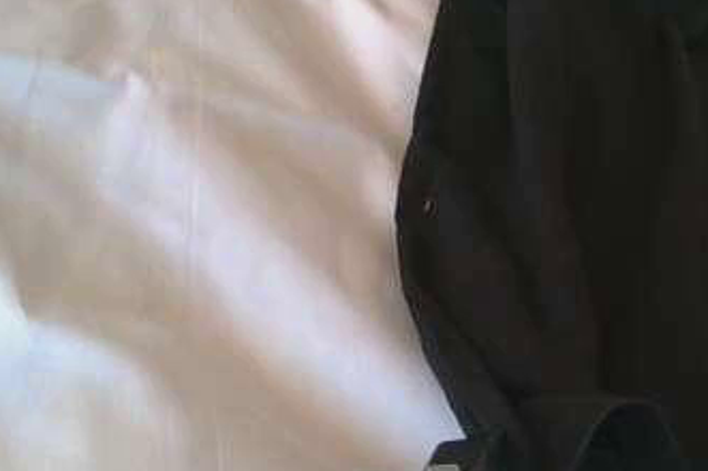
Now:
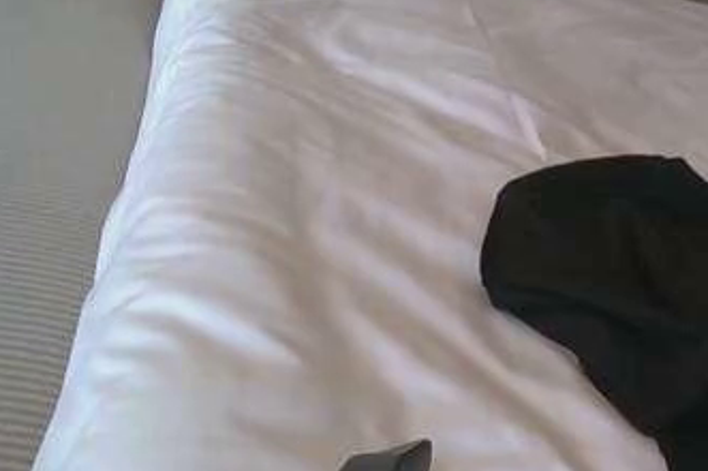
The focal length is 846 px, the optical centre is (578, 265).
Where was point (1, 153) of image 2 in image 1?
out of view
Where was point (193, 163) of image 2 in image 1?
out of view
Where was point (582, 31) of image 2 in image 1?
out of view
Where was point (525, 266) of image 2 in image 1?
out of view
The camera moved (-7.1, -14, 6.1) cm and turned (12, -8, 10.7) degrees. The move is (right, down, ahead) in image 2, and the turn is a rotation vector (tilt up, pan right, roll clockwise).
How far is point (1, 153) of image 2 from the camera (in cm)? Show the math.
Match in image 1: out of view, so can't triangulate
Depth by eye: about 80.9 cm
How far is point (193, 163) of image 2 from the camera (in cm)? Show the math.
Match in image 1: out of view, so can't triangulate
Depth by eye: about 58.5 cm
